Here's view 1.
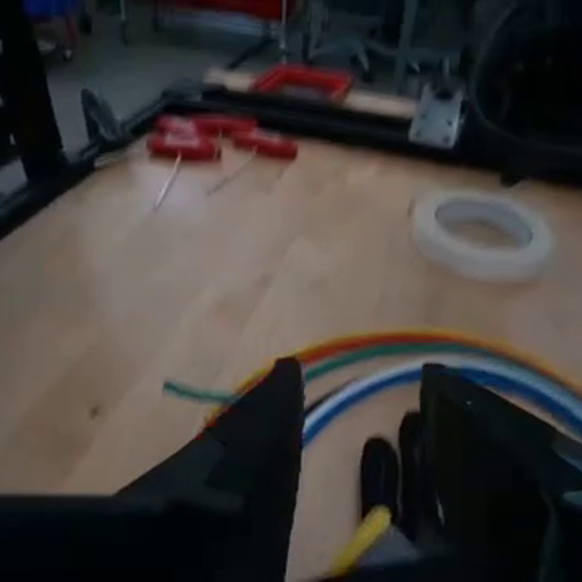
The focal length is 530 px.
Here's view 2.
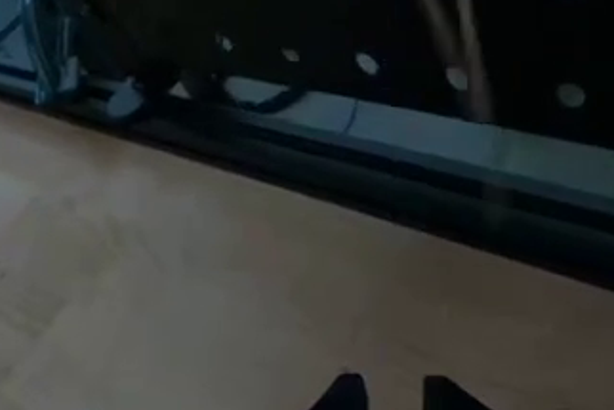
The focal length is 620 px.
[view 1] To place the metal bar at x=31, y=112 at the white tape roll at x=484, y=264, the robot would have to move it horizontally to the right in the image.
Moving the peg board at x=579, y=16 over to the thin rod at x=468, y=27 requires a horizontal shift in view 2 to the left.
